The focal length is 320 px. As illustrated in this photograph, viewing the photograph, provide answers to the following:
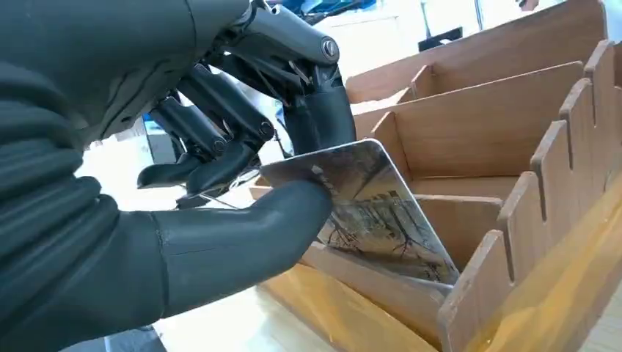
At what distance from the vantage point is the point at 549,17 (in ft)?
0.652

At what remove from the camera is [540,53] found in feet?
0.690

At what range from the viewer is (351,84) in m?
0.317

